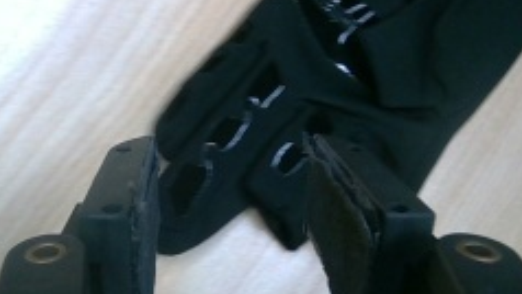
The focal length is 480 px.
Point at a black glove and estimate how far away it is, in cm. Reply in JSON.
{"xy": [371, 51], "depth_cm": 18.3}
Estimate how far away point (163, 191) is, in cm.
16.4
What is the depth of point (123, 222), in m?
0.08
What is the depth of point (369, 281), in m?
0.08
